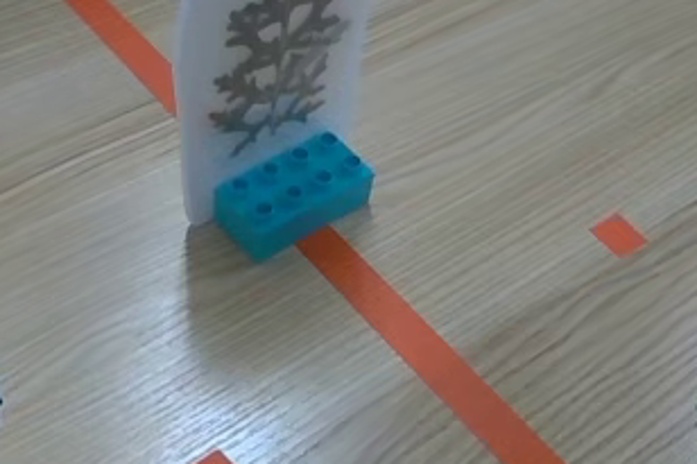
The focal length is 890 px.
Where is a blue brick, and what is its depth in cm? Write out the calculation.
Location: (308, 184)
Edges: (227, 229), (361, 160)
Apparent size = sqrt((361 - 227)^2 + (229 - 160)^2) = 151 px
Real size: about 6.6 cm
Depth = focal length * real size / apparent size = 890 * 6.6 / 151 = 38.9 cm
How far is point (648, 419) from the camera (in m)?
0.337
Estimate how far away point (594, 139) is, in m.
0.419
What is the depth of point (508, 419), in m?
0.336
